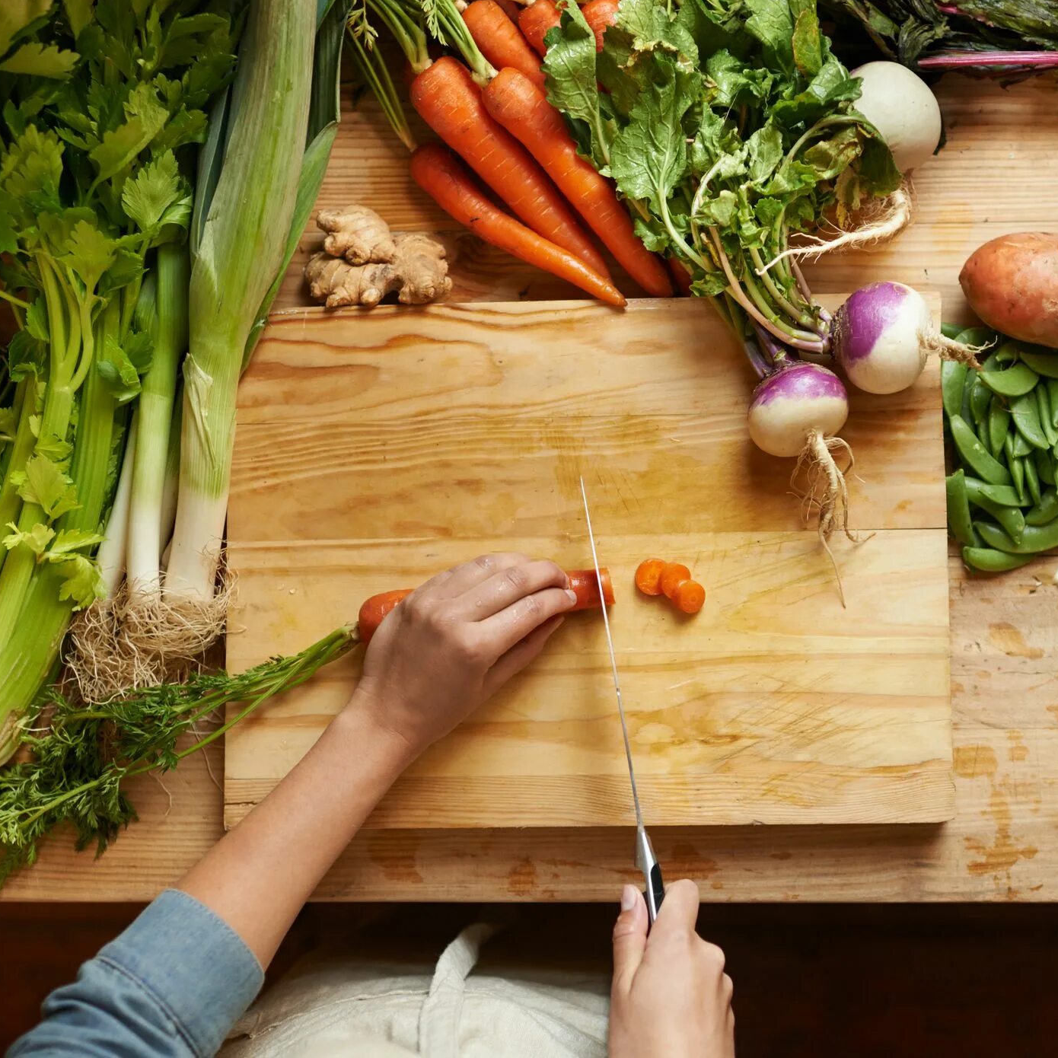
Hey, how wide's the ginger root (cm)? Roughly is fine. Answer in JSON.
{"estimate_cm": 6}
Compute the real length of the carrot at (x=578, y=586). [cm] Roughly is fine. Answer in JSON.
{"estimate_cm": 16}
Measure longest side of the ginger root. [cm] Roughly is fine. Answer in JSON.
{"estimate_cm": 9}
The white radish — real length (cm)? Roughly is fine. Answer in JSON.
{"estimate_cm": 7}
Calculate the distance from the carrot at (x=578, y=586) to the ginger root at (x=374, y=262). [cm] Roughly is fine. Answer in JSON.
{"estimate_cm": 25}
